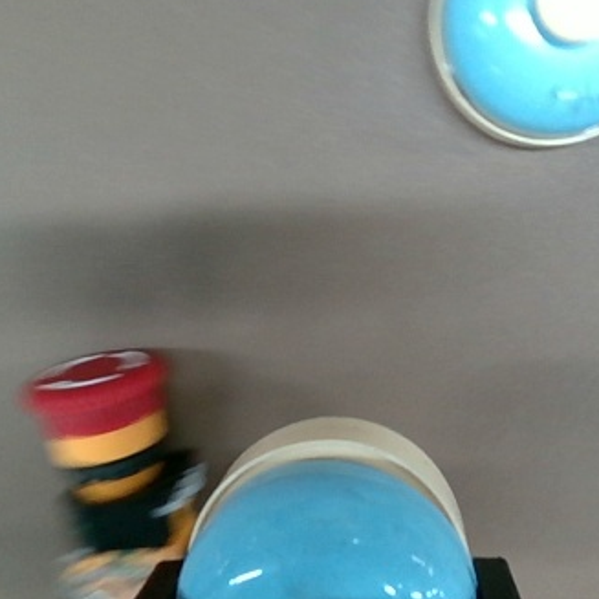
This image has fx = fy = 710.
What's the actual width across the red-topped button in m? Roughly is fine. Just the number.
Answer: 0.04
